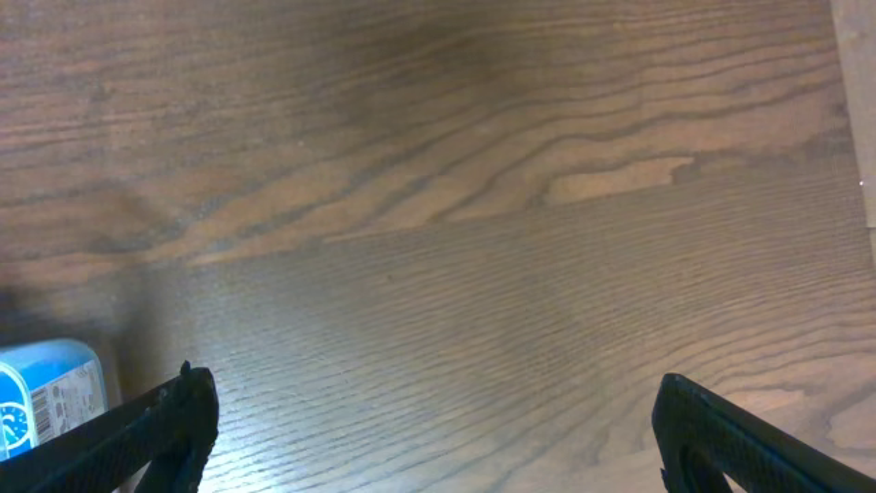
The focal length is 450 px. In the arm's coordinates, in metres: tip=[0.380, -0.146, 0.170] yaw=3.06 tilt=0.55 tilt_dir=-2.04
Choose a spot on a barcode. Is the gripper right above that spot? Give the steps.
Barcode: pixel (41, 396)
Spot straight below the gripper: (368, 324)
Error right in the image: about -0.147 m
Error up in the image: about -0.026 m
Image right, in the arm's axes = (cos(yaw), sin(yaw)) = (cos(3.06), sin(3.06)) = (-0.997, 0.082)
Image up, in the arm's axes = (-sin(yaw), cos(yaw)) = (-0.082, -0.997)
Move = error right * image right + error up * image up = -0.147 * (-0.997, 0.082) + (-0.026) * (-0.082, -0.997) = (0.149, 0.014) m
New position = tip + move = (0.380, -0.146) + (0.149, 0.014) = (0.529, -0.132) m
Distance to move = sqrt(0.149^2 + 0.014^2) = 0.150 m
Lined up (within 0.02 m)? 0.150 >= 0.02, so no
